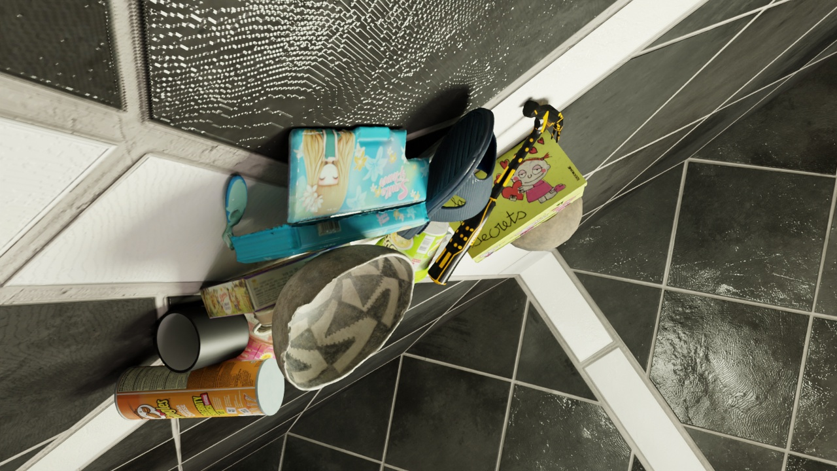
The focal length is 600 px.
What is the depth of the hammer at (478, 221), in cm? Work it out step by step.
Opposite edges: (547, 104), (444, 284)
Real span parallel to the image plane ≈ 31.4 cm
Span in pixels = √((547 − 444)² + (284 − 104)²) = 207 px
Distance from the camera = focal length × real span ÷ span in pixels = 600 × 31.4 ÷ 207 = 91.0 cm
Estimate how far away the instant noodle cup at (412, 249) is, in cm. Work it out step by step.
Opposite edges: (376, 243), (452, 232)
Real span parallel to the image plane ≈ 12.3 cm
Span in pixels = √((452 − 376)² + (243 − 232)²) = 77 px
Distance from the camera = focal length × real span ÷ span in pixels = 600 × 12.3 ÷ 77 = 95.8 cm
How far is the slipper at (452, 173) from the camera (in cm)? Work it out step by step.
Opposite edges: (475, 108), (419, 233)
Real span parallel to the image plane ≈ 17.7 cm
Span in pixels = √((475 − 419)² + (233 − 108)²) = 137 px
Distance from the camera = focal length × real span ÷ span in pixels = 600 × 17.7 ÷ 137 = 77.5 cm
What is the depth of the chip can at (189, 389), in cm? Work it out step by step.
Opposite edges: (114, 394), (284, 386)
Real span parallel to the image plane ≈ 23.3 cm
Span in pixels = √((284 − 114)² + (394 − 386)²) = 170 px
Distance from the camera = focal length × real span ÷ span in pixels = 600 × 23.3 ÷ 170 = 82.2 cm
